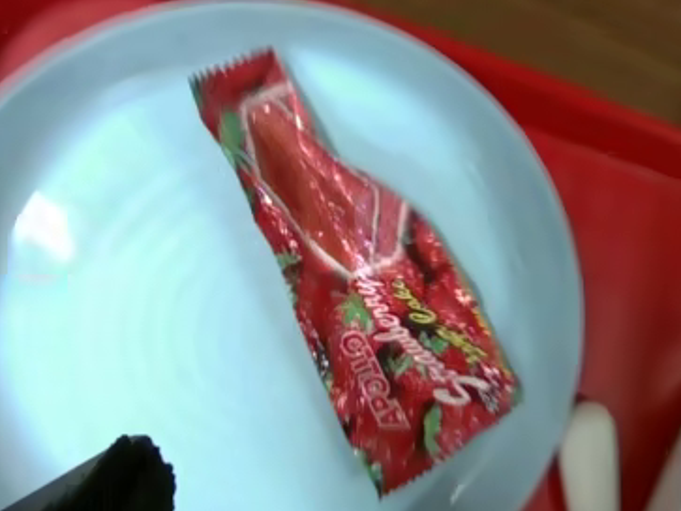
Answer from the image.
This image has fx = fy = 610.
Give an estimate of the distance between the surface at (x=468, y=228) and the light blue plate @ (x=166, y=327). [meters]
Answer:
0.099 meters
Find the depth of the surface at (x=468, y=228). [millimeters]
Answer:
197 millimeters
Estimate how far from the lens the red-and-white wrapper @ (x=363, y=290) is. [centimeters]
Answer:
18.5 centimeters
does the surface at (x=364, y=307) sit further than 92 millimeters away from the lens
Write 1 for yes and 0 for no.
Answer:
1
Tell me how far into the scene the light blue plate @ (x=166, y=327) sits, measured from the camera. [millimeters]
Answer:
194 millimeters
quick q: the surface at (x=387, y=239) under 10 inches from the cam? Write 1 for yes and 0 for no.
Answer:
1
